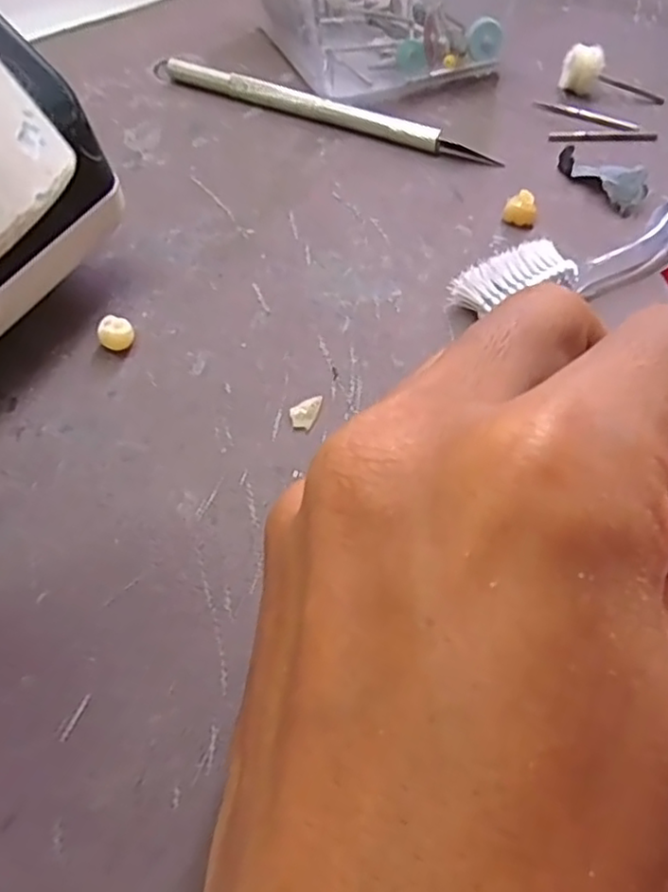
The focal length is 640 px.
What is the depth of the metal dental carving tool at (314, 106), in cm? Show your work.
Edge pixels: (165, 68), (499, 161)
Real size across the line of sight ≈ 13.4 cm
Size in the image = √((499 - 165)² + (161 - 68)²) = 347 px
Distance from the camera = focal length · real size / size in the image = 640 · 13.4 / 347 = 24.7 cm
